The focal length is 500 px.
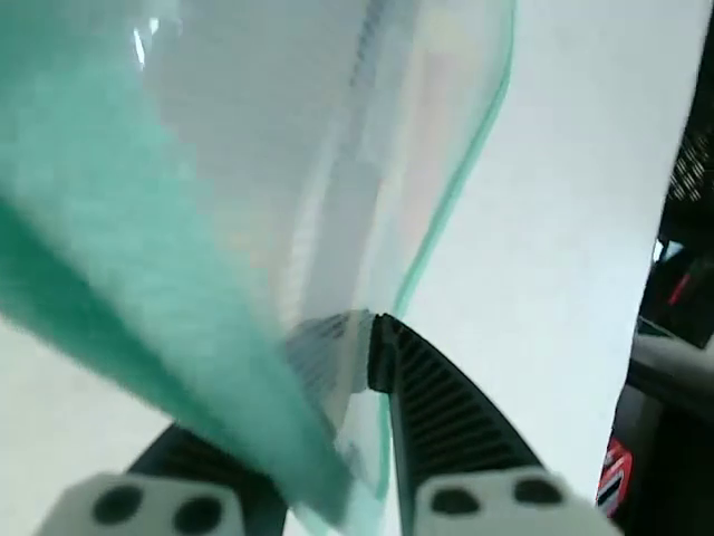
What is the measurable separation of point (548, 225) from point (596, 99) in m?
0.076

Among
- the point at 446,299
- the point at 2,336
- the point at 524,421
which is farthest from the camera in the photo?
the point at 524,421

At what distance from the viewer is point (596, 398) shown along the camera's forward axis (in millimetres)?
436

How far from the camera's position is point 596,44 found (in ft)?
0.902

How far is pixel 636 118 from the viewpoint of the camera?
12.84 inches

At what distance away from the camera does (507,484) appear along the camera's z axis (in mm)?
68

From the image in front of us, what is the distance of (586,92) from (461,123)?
0.327 ft

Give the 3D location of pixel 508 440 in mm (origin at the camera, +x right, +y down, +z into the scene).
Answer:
(22, 27, 80)

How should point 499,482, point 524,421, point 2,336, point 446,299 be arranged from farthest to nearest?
point 524,421, point 446,299, point 2,336, point 499,482

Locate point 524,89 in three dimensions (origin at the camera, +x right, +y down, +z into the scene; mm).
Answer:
(77, -89, 251)

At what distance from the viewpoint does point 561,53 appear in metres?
0.260

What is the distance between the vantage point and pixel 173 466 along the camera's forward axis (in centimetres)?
7.4

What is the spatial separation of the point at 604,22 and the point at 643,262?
0.206 metres

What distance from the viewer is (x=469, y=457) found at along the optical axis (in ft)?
0.256

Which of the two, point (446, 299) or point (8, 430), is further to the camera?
point (446, 299)

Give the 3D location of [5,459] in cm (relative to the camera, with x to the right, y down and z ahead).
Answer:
(-10.9, 5.7, 14.9)

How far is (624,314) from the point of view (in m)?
0.413

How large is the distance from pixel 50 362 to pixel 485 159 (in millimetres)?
199

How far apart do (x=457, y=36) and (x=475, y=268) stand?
11.6 centimetres

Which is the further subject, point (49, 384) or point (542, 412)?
point (542, 412)

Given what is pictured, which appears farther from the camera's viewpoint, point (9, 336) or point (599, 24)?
point (599, 24)

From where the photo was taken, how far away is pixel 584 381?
408 millimetres

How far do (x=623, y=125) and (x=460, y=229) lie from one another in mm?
150
